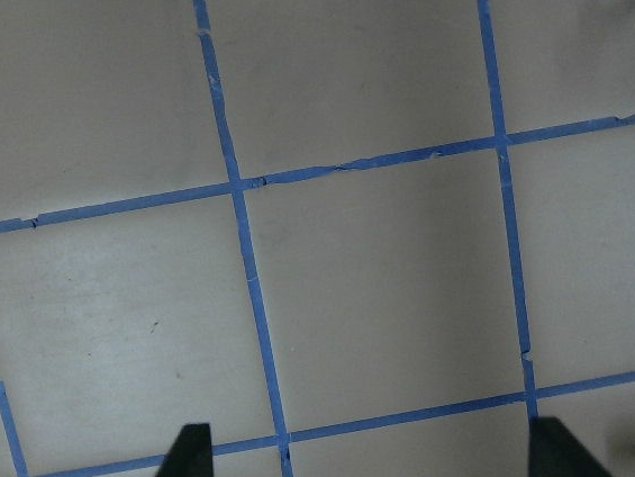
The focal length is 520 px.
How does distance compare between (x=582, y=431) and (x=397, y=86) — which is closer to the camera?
(x=397, y=86)

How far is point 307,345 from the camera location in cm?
48.1

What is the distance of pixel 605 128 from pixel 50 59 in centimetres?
48.7

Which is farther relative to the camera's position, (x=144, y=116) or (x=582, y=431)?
(x=582, y=431)

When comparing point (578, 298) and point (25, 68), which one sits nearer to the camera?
point (25, 68)

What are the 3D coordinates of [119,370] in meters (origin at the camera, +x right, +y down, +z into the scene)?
(-0.182, 0.121, 0.482)

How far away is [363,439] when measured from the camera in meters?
0.494

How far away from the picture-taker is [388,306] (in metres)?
0.477

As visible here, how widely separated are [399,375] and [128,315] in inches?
10.04

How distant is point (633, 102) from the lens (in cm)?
45.4

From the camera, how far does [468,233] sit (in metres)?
0.469

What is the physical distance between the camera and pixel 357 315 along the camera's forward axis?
478mm

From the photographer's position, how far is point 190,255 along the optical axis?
469mm

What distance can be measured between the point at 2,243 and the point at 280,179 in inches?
9.92

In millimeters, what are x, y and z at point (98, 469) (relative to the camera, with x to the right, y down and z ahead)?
(-207, 218, 494)

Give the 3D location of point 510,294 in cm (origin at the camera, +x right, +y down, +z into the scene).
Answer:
(17.9, 5.2, 47.6)

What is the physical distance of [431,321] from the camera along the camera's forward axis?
479 millimetres

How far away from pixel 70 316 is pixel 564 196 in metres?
0.461

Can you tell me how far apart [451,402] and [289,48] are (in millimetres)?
354

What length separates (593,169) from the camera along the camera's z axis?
46.2 cm

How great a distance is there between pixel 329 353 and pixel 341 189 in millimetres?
152
